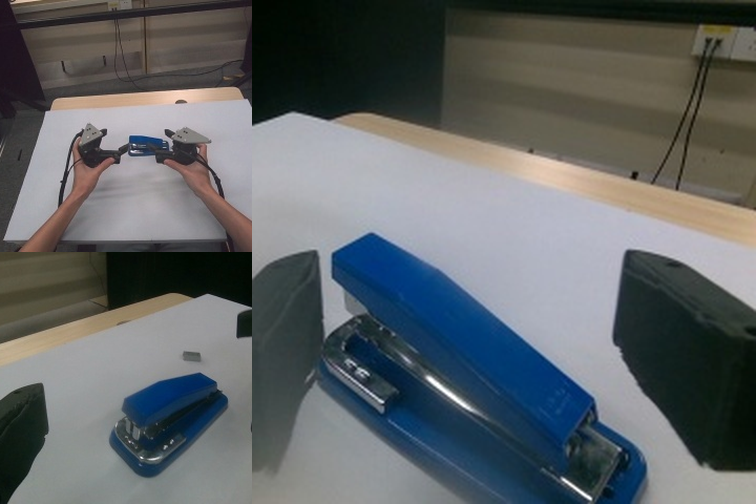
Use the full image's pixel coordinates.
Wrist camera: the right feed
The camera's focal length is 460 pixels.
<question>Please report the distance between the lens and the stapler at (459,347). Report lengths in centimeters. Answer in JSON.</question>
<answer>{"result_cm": 15.2}</answer>
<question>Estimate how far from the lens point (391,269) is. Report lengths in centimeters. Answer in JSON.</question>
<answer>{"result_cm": 16.9}</answer>
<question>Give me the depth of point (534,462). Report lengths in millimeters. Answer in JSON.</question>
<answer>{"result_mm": 151}</answer>
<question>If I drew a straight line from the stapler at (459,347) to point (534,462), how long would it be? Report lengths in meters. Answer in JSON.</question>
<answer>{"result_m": 0.044}</answer>
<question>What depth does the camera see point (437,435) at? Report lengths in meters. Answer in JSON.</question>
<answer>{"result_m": 0.165}</answer>
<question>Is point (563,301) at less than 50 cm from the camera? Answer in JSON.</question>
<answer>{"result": true}</answer>
